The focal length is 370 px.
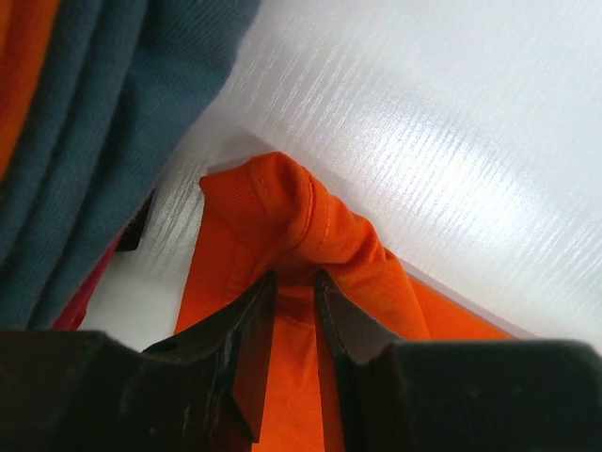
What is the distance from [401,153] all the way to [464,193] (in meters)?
0.032

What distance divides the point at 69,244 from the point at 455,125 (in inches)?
5.11

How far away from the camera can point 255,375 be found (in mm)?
121

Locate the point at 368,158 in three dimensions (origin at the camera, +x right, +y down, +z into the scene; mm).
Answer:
(24, -27, 139)

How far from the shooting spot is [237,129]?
131 mm

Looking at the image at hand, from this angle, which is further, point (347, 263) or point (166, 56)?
point (347, 263)

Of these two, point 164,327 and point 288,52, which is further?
point 164,327

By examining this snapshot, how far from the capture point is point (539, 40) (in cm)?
13.0

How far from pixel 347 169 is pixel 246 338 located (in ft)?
0.238

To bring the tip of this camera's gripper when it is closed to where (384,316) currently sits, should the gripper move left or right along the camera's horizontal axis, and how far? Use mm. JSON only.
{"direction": "right", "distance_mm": 39}

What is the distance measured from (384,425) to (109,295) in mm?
138

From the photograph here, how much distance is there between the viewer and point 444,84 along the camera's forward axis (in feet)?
0.435

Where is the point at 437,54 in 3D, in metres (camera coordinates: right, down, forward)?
(0.047, -0.062, 0.129)

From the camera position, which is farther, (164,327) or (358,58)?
(164,327)

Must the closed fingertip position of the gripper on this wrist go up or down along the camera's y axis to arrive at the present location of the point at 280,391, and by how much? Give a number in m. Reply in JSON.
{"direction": "down", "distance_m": 0.052}

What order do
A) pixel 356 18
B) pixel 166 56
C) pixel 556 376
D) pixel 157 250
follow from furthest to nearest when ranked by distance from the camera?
pixel 157 250 → pixel 356 18 → pixel 166 56 → pixel 556 376

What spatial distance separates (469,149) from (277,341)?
0.110 meters

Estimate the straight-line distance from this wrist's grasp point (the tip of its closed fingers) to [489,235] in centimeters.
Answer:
8.7

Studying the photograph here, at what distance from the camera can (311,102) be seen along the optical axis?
0.428 ft

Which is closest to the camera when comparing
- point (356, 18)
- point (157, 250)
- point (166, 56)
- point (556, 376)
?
point (556, 376)

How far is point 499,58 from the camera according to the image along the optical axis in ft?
0.431

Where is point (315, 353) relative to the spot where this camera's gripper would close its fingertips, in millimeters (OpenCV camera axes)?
(12, 34, 9)

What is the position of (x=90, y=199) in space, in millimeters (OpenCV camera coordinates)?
(-39, -6, 67)

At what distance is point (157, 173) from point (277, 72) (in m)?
0.071

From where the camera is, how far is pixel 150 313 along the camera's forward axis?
6.00 inches

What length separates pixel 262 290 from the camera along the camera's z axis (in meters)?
0.127

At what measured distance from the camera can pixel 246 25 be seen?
0.063m
